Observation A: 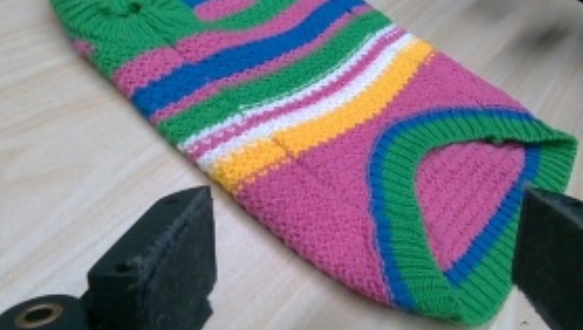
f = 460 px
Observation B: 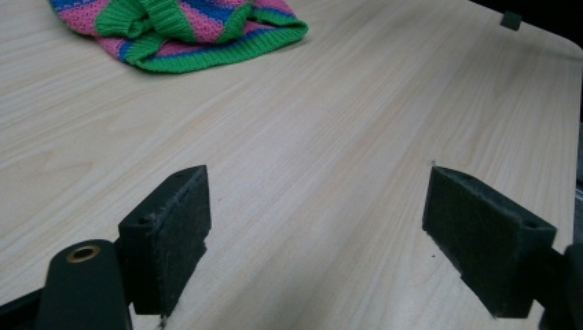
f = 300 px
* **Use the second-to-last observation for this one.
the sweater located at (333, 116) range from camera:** 21.4 cm
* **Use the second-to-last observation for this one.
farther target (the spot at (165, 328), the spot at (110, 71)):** the spot at (110, 71)
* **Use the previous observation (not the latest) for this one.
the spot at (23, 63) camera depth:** 20.5 cm
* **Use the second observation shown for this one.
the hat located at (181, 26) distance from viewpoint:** 21.5 cm
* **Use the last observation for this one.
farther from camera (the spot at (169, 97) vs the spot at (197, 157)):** the spot at (169, 97)
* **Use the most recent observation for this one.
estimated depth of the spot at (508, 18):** 36.2 cm
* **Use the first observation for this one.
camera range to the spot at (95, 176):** 17.5 cm
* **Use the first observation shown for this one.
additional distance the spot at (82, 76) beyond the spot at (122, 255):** 13.4 cm
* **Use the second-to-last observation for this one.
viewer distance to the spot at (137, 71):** 20.1 cm
